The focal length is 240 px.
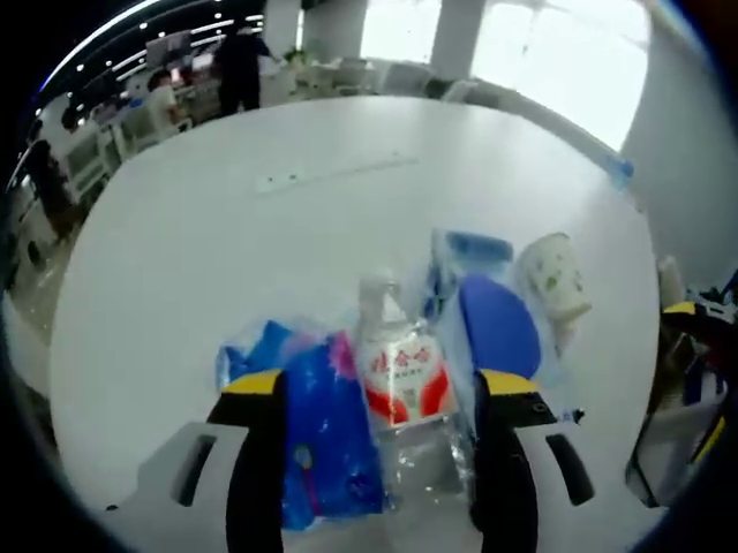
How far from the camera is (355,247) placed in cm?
25.0

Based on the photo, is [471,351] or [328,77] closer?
[471,351]

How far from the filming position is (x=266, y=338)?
13.9 cm

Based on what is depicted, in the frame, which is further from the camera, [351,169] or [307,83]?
[307,83]

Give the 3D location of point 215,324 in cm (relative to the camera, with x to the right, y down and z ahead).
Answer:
(-14.2, 4.6, 17.4)

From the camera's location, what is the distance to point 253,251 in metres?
0.23

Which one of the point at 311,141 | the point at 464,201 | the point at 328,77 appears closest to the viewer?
the point at 464,201

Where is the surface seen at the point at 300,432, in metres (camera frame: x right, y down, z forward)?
(-0.048, 0.099, 0.120)

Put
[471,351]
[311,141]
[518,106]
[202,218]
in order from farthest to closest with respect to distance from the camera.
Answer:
[518,106]
[311,141]
[202,218]
[471,351]

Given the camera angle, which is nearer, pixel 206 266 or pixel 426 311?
pixel 426 311

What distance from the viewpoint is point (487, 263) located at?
22.6 centimetres

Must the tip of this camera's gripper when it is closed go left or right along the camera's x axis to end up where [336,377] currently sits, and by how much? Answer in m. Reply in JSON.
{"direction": "left", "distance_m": 0.025}

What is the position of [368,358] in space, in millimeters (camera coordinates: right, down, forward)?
(-6, 49, 130)

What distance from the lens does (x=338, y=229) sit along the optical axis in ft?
0.86

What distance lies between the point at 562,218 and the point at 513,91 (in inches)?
88.10

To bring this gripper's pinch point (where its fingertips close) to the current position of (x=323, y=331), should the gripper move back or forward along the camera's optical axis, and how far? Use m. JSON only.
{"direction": "forward", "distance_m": 0.063}

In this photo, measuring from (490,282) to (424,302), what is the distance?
0.07m

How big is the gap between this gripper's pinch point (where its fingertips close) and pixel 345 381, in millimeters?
35

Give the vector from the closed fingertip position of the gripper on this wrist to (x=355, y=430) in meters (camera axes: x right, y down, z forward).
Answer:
(-0.011, 0.046, 0.001)

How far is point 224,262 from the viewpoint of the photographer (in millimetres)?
217

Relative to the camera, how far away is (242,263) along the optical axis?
220 mm

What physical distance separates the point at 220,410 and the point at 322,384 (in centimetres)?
8.1

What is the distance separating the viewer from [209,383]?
0.14 m

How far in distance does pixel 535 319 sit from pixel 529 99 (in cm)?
244.2

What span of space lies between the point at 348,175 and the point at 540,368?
33.9cm

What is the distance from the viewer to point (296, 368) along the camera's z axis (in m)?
0.14

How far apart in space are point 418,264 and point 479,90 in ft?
8.89
